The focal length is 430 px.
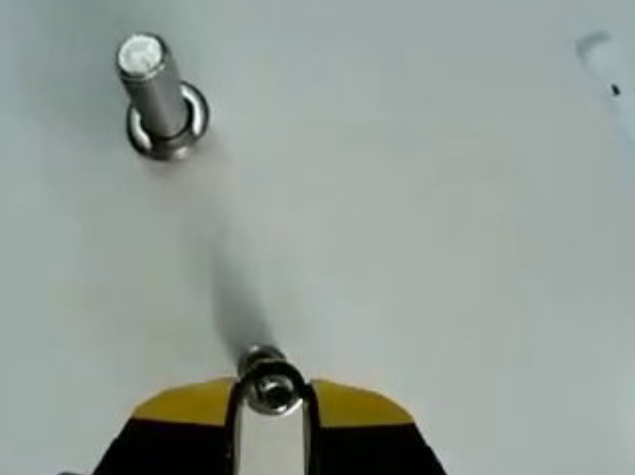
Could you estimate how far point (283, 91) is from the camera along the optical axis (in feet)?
0.64

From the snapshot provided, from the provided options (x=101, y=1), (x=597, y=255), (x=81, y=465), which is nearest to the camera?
(x=81, y=465)

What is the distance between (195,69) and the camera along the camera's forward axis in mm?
189

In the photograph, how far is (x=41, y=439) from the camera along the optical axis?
0.493 ft

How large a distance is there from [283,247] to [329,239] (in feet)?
0.07

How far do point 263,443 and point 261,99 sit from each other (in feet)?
0.52

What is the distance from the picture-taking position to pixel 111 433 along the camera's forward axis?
0.16 m

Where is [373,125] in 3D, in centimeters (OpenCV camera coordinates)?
(2.8, -5.4, 20.0)

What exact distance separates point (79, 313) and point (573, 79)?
31.9cm

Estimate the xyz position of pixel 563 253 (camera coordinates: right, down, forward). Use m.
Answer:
(0.140, 0.012, 0.211)

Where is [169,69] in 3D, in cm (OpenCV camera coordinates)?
(-4.7, -5.4, 12.3)

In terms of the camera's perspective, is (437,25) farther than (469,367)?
Yes

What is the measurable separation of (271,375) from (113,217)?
0.10 m

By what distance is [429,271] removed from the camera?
195 millimetres

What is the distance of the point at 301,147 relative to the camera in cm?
19.2

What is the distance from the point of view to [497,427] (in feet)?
0.62

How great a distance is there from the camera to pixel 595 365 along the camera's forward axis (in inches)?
8.13

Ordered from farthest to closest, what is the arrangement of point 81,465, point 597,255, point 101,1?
point 597,255, point 101,1, point 81,465

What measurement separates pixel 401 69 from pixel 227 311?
14.9 centimetres

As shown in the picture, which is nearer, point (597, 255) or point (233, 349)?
point (233, 349)

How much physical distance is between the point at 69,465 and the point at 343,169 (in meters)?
0.19

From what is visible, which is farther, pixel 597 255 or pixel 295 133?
pixel 597 255

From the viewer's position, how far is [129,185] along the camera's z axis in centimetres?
17.6
